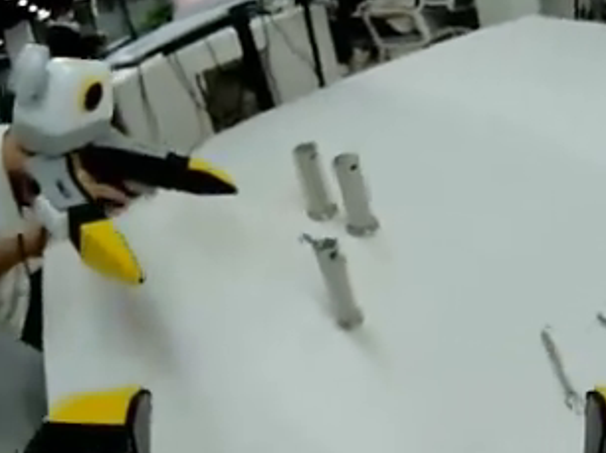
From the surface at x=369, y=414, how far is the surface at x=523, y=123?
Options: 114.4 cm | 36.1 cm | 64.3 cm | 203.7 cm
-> 36.1 cm
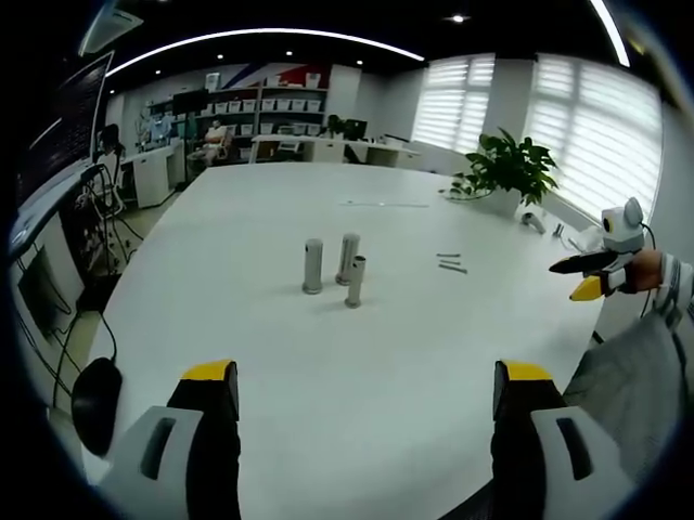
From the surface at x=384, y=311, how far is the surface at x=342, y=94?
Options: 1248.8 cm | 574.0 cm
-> 574.0 cm
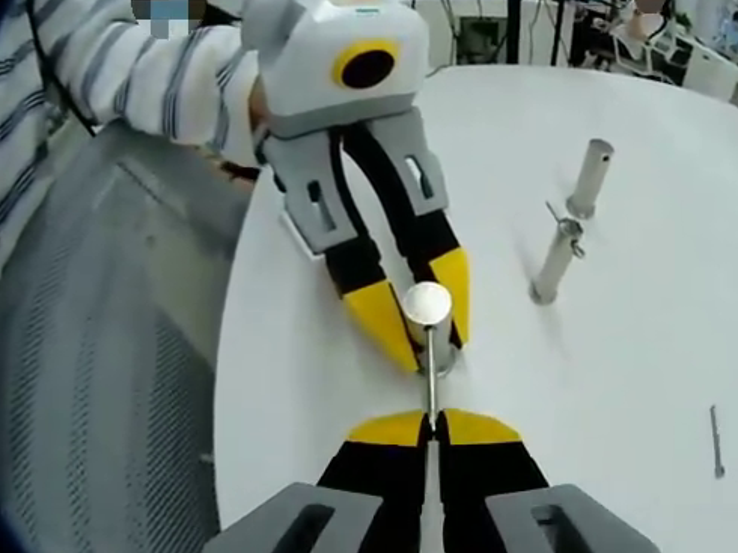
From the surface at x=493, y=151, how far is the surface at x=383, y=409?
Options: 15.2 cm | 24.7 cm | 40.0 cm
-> 24.7 cm
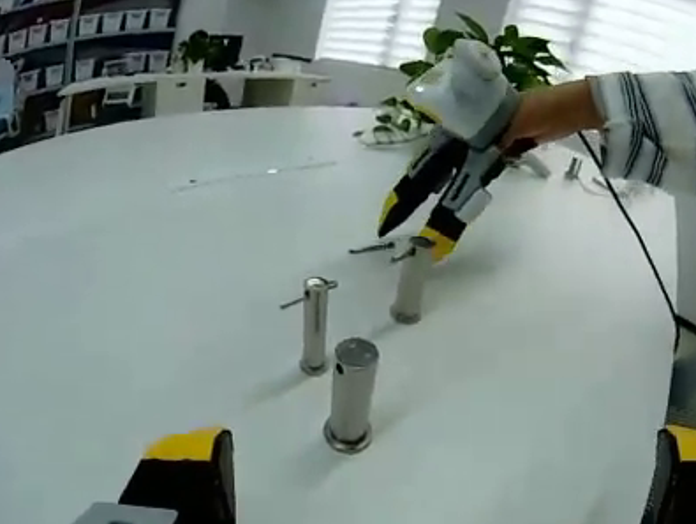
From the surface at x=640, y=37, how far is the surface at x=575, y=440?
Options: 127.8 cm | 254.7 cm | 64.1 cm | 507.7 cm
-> 254.7 cm
